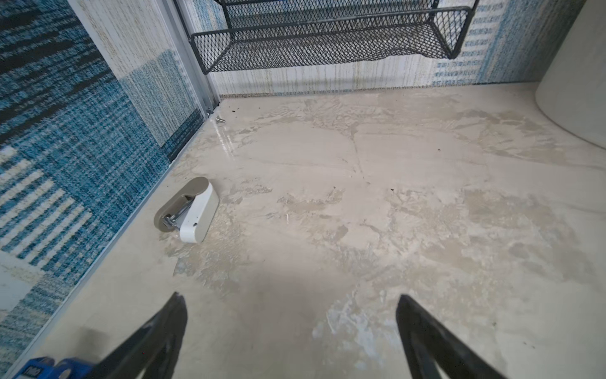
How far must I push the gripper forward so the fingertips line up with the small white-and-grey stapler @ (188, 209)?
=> Around 4.8 in
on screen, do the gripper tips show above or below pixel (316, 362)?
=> Above
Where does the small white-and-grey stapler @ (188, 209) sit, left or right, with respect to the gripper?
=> Left
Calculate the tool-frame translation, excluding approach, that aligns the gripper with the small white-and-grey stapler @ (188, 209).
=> 4.0 in left, 1.3 in down
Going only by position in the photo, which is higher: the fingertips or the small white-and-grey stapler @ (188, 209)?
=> The small white-and-grey stapler @ (188, 209)
